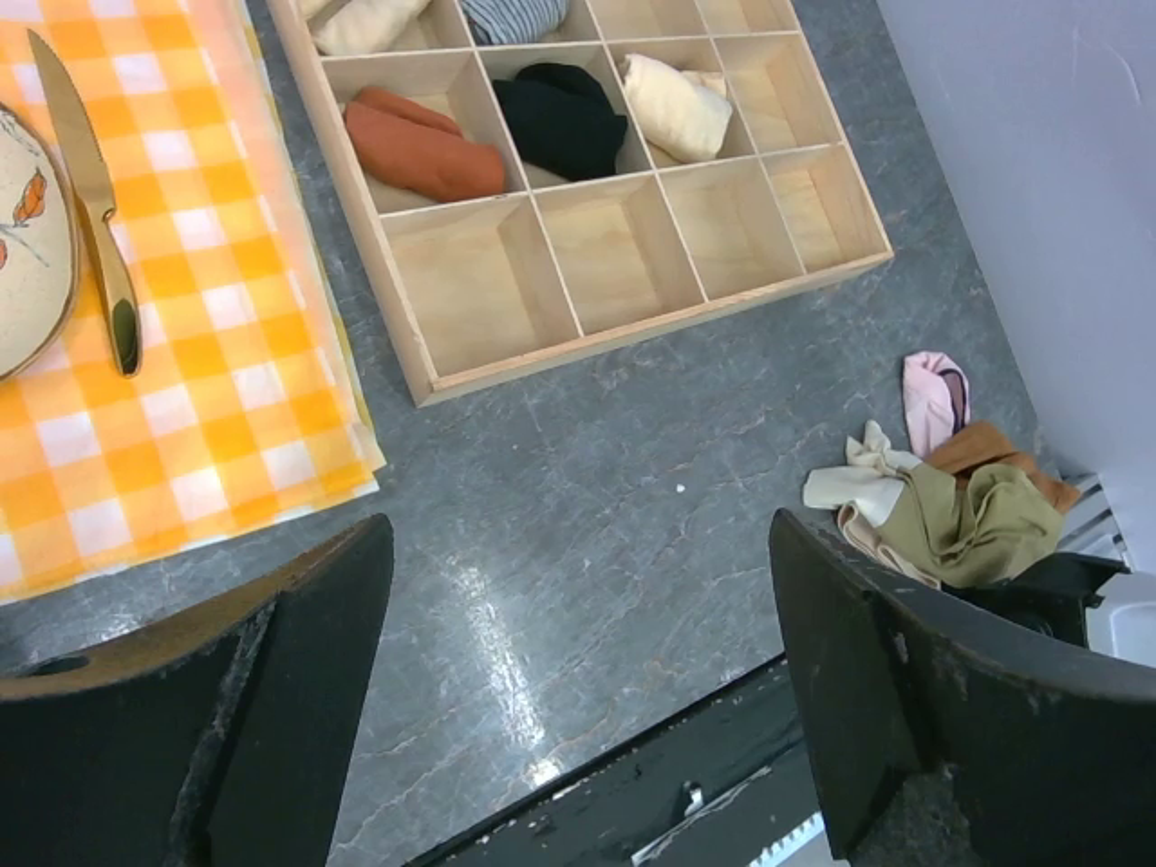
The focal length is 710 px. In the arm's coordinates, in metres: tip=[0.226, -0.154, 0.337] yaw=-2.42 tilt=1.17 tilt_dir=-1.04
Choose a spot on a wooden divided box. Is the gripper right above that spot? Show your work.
Wooden divided box: at (551, 271)
Spot straight below the gripper: (370, 587)
Offset right in the image ~ 0.100 m
Offset up in the image ~ 0.213 m
Image right, in the arm's axes = (cos(yaw), sin(yaw)) = (cos(-2.42), sin(-2.42)) = (-0.751, -0.661)
Image up, in the arm's axes = (-sin(yaw), cos(yaw)) = (0.661, -0.751)
Move = offset right * image right + offset up * image up = 0.100 * (-0.751, -0.661) + 0.213 * (0.661, -0.751) = (0.066, -0.226) m
Target = tip + move = (0.226, -0.154) + (0.066, -0.226) = (0.292, -0.380) m
Length of the move = sqrt(0.066**2 + (-0.226)**2) = 0.235 m
Lined up (within 0.02 m)? 0.235 >= 0.02, so no
